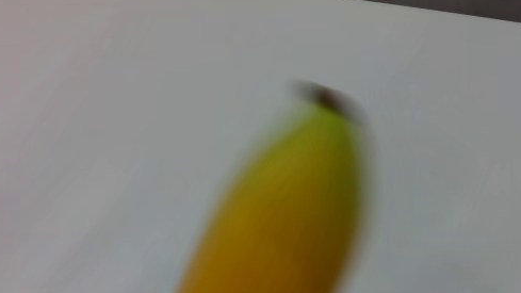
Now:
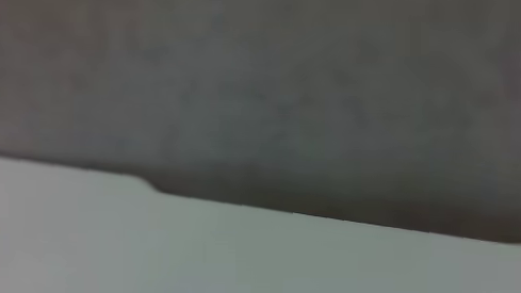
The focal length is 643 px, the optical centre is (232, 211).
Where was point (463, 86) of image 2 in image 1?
out of view
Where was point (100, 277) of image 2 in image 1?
[274, 127]
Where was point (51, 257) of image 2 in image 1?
[212, 97]
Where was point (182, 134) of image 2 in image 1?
out of view
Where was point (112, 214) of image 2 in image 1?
[277, 31]
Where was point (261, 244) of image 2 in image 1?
[485, 74]
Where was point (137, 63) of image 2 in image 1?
out of view
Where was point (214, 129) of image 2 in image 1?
out of view
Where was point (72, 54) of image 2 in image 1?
out of view
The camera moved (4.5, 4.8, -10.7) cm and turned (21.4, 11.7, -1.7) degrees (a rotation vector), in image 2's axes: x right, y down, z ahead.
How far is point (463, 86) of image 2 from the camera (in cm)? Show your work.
Same point in image 1: out of view, so can't triangulate
Depth by eye ≈ 47.6 cm
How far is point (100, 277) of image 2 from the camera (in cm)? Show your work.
Same point in image 1: (274, 127)
Lens distortion: small
Without the rotation = (274, 127) rotated by (-21.4, -11.7, 1.7) degrees = (139, 371)
Disparity in y = 371 − 277 = 94 px
Pixels from centre = 371 − 211 = 160 px
Depth = (focal length × move down − pixels from centre × move ahead) ÷ disparity = (643 × 4.8 − 160 × (-10.7)) ÷ 94 = (3086.4 − (-1712)) ÷ 94 = 4798.4 ÷ 94 = 51.0 cm
